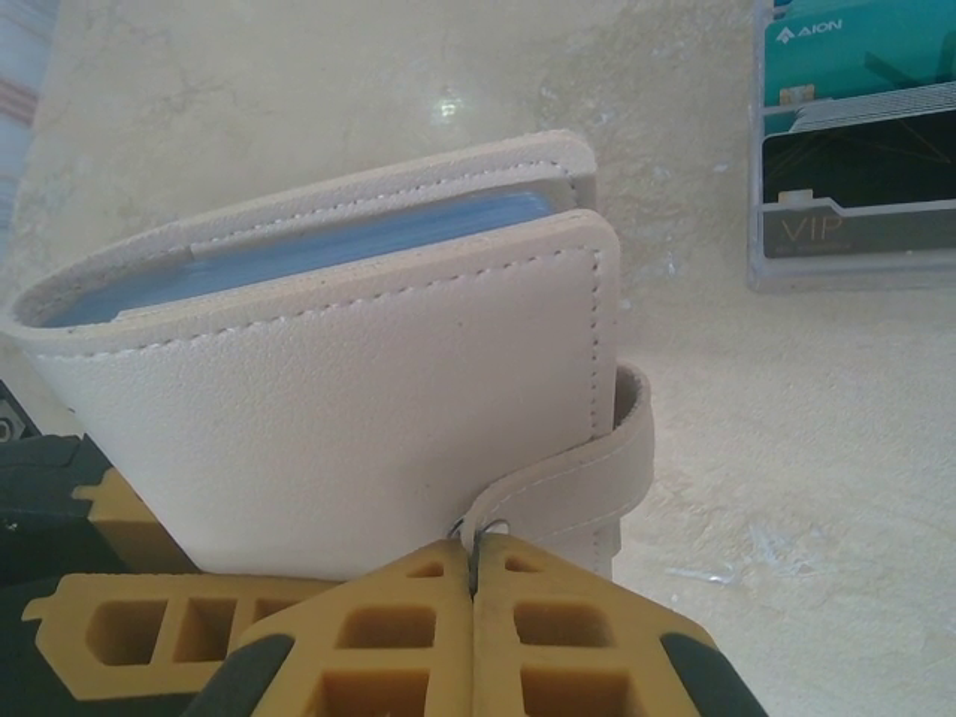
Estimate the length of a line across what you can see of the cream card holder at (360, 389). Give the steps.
Real size ≈ 7.1 cm
Opposite edges: (107, 455), (616, 345)
Size in pixels = √((616 - 107)² + (455 - 345)²) = 521 px
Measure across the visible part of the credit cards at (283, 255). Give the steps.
Real size ≈ 6.6 cm
Opposite edges: (67, 307), (544, 194)
Size in pixels = √((544 - 67)² + (307 - 194)²) = 490 px
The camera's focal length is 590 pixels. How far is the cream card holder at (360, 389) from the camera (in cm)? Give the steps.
Distance from the camera = focal length · real size / size in pixels = 590 · 7.1 / 521 = 8.0 cm
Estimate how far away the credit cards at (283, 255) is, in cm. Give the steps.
Distance from the camera = focal length · real size / size in pixels = 590 · 6.6 / 490 = 7.9 cm
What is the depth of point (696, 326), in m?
0.25
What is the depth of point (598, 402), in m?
0.09
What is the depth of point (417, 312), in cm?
7.2
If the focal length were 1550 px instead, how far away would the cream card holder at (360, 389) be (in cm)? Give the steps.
Distance from the camera = focal length · real size / size in pixels = 1550 · 7.1 / 521 = 21.1 cm
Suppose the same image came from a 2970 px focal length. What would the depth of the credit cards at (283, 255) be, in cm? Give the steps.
Distance from the camera = focal length · real size / size in pixels = 2970 · 6.6 / 490 = 40.0 cm
